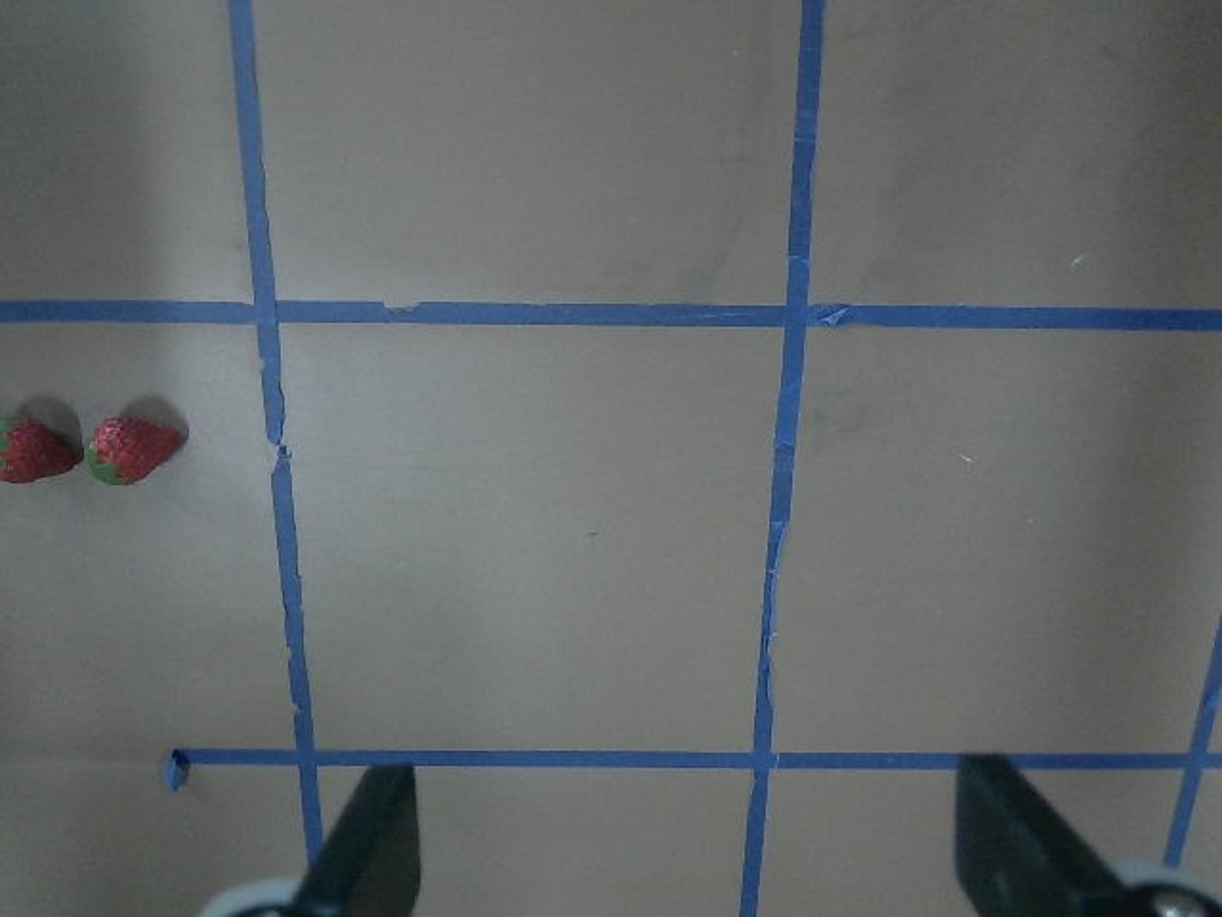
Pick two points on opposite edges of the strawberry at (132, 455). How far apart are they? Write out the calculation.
Real size ≈ 3.0 cm
Opposite edges: (124, 484), (143, 420)
Size in the image = sqrt((143 - 124)^2 + (484 - 420)^2) = 67 px
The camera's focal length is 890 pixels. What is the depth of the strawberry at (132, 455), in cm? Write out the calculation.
Distance from the camera = focal length * real size / size in the image = 890 * 3.0 / 67 = 39.9 cm
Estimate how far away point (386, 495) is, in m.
0.43
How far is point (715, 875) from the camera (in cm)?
49.7
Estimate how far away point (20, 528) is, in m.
0.43
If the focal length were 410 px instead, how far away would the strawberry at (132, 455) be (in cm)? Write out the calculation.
Distance from the camera = focal length * real size / size in the image = 410 * 3.0 / 67 = 18.4 cm
